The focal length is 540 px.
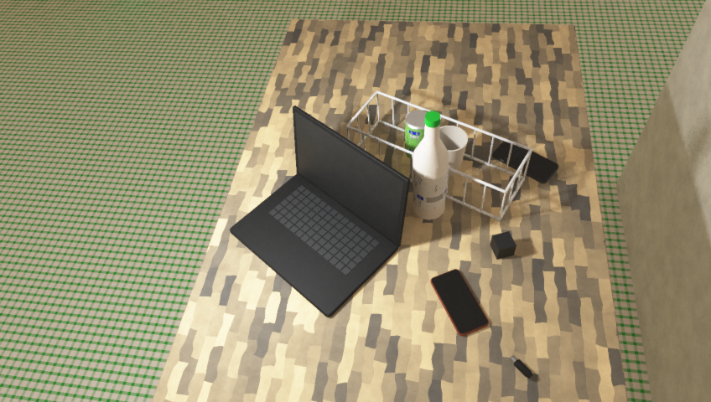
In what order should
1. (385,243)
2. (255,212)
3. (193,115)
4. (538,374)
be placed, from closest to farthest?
(538,374), (385,243), (255,212), (193,115)

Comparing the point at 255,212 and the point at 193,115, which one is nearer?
the point at 255,212

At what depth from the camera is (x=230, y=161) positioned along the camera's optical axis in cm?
248.8

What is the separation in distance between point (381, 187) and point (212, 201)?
1.390 meters

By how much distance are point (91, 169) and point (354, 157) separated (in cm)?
184.6

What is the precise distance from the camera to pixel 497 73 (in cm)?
155.8

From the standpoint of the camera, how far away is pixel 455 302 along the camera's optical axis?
3.710ft

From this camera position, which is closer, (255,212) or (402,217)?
(402,217)

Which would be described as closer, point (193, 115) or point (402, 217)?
point (402, 217)

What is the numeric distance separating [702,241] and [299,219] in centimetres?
109.3

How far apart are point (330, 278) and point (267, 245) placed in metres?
0.178

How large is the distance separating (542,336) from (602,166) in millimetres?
1449

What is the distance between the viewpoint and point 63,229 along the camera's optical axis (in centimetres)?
232.7

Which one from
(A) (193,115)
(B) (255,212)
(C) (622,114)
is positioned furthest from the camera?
(A) (193,115)

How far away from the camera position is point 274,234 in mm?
1268

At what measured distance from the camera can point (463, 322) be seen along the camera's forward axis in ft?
3.618

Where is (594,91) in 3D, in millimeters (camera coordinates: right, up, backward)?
(1134, 520, -2562)

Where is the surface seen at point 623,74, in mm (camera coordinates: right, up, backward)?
(1300, 612, -2614)

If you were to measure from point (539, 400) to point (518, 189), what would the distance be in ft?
1.630

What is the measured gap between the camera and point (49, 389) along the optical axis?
74.88 inches

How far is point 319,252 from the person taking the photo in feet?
4.027

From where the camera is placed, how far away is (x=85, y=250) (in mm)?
2251

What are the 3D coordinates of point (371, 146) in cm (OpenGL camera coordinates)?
(4.3, 14.3, -142.6)
